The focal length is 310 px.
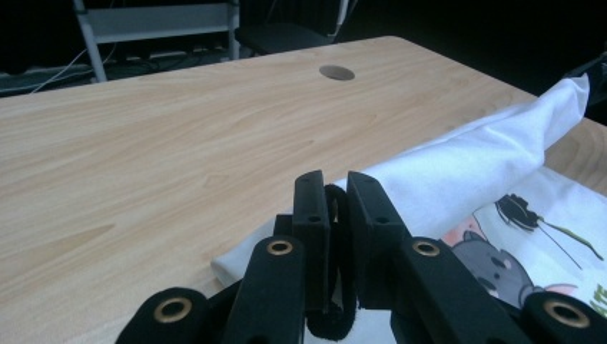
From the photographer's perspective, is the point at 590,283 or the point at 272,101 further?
the point at 272,101

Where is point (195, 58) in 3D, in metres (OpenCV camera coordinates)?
(-0.712, -0.752, 2.037)

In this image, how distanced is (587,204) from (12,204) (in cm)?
44.6

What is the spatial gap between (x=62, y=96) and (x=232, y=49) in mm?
1703

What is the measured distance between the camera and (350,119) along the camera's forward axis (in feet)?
1.106

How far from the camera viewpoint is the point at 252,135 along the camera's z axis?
0.289m

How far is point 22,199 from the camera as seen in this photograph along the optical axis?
0.200m

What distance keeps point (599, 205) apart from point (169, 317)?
363 mm

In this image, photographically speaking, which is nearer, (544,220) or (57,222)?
(57,222)

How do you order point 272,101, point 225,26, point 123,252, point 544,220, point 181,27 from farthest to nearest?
point 225,26, point 181,27, point 272,101, point 544,220, point 123,252

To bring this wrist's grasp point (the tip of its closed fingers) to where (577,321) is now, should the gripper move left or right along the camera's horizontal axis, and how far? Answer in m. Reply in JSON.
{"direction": "right", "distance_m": 0.034}

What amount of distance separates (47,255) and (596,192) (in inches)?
17.27

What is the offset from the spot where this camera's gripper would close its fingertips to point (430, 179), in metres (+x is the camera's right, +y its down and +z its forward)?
(0.055, -0.004, 0.045)

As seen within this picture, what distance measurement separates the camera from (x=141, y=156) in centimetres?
24.7

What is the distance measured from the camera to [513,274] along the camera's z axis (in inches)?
8.16

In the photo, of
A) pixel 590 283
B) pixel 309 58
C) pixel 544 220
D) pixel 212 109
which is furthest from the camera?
pixel 309 58

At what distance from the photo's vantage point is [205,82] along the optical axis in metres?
0.354

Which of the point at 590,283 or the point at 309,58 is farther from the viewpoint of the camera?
the point at 309,58

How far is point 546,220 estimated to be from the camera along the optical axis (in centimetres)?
25.3

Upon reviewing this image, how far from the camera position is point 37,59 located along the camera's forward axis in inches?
62.62

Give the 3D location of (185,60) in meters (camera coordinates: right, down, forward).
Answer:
(-0.758, -0.716, 1.986)

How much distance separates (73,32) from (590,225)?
211.8cm

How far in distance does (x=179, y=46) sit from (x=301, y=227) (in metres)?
2.232

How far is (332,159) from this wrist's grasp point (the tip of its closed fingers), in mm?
167

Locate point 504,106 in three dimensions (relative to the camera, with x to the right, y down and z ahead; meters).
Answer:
(0.274, -0.090, 0.421)

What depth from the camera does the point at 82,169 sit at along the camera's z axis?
0.747ft

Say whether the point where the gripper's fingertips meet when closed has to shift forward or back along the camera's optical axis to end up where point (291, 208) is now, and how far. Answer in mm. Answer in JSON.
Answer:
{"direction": "forward", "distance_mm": 93}
